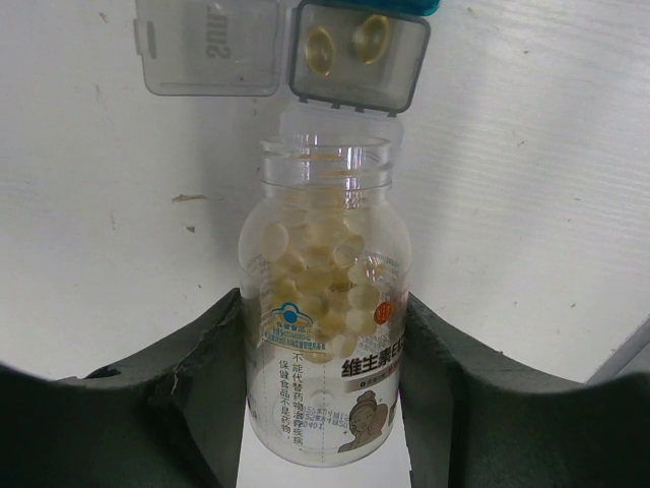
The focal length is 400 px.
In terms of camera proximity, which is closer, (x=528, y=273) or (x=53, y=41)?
(x=53, y=41)

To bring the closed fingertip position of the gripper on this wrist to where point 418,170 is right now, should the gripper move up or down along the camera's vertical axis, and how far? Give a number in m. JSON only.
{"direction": "up", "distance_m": 0.049}

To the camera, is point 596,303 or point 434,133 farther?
point 596,303

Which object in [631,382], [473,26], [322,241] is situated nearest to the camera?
[631,382]

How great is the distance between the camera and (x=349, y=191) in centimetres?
9.6

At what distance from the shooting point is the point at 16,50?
0.459 ft

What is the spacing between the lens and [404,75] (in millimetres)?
119

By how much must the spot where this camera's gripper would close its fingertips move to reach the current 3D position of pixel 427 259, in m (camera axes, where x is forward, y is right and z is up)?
(0.037, 0.048, 0.013)

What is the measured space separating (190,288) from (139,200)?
0.053 metres

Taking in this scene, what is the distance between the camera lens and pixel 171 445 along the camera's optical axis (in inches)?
2.72

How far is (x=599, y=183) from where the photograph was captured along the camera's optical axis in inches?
6.27

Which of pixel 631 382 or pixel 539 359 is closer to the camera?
pixel 631 382

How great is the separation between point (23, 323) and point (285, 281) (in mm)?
215

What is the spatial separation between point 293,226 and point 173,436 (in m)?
0.051

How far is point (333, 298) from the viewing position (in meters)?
0.098

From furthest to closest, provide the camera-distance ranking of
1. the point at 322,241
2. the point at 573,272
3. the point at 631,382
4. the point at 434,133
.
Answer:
the point at 573,272 > the point at 434,133 > the point at 322,241 > the point at 631,382

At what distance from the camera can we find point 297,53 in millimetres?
115

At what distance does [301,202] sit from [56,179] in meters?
0.134

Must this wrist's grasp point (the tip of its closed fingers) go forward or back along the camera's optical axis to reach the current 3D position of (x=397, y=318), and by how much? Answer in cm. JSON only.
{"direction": "back", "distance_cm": 3.9}

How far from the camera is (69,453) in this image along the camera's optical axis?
0.156ft

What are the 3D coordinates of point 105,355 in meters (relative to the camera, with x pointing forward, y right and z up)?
(0.244, -0.136, -0.066)

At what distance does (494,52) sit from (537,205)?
6.7 centimetres

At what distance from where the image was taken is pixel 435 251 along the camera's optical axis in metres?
0.184

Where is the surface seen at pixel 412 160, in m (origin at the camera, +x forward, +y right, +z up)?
(0.157, 0.035, 0.035)

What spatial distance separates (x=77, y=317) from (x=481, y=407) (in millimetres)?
232

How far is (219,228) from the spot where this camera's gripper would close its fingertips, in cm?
6.4

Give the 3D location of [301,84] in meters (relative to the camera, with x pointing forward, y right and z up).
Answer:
(0.121, -0.007, 0.050)
